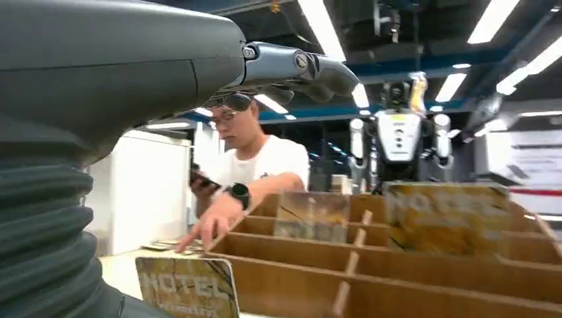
- point (442, 132) z-depth: 200.4 centimeters
- distant one of point (403, 257), point (419, 150): point (419, 150)
- point (472, 194) camera range: 14.8 centimeters
